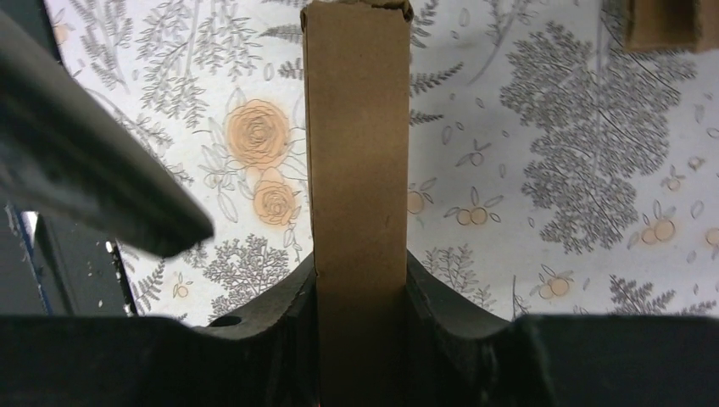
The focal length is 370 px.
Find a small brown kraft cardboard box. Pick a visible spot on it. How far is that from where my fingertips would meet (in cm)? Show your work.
Where the fingertips would meet: pixel (360, 252), depth ≈ 14.9 cm
Small brown kraft cardboard box: pixel (355, 31), depth ≈ 8.5 cm
Forward = object depth − fingertip depth = 8.5 − 14.9 = -6.4 cm
Right of the fingertips ≈ -0.1 cm
Down from the fingertips ≈ -5.9 cm
Total distance = √(forward² + right² + down²) = √((-6.4)² + (-0.1)² + (-5.9)²) = 8.7 cm
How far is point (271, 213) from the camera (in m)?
0.22
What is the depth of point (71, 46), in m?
0.22
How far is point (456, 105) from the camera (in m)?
0.20
